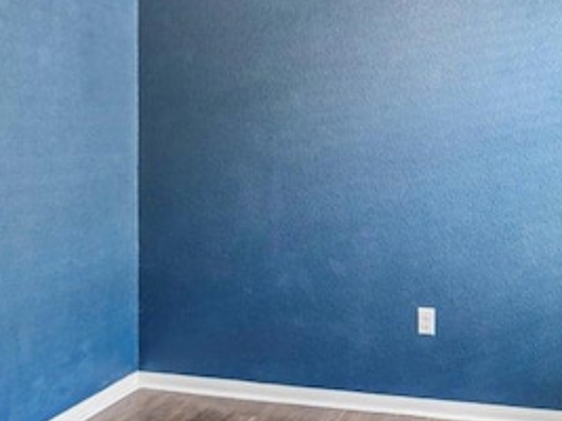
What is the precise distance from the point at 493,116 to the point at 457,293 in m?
0.81

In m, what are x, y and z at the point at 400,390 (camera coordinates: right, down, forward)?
(0.56, 0.83, 3.70)

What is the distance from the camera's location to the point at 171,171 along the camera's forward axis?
13.3 ft

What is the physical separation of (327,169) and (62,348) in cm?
142

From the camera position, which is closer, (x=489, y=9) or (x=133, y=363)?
(x=489, y=9)

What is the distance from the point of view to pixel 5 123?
315 centimetres

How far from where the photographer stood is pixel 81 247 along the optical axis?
3.66 metres

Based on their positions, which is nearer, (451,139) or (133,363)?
(451,139)

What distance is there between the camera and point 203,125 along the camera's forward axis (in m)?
3.96

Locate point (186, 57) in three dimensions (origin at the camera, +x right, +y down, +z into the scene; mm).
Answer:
(-469, -771, 3963)

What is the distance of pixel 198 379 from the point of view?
4061mm

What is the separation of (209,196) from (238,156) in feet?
0.83

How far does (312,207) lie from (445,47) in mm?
976

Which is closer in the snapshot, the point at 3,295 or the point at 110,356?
the point at 3,295

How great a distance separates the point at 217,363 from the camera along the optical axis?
4.02 metres

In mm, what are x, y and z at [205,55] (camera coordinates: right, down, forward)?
(-372, -775, 3925)

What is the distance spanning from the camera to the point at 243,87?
152 inches

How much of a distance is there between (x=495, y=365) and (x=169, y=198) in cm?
178

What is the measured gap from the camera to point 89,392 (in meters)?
3.79

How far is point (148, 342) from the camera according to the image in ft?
13.6

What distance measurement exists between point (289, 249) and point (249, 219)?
0.25 metres
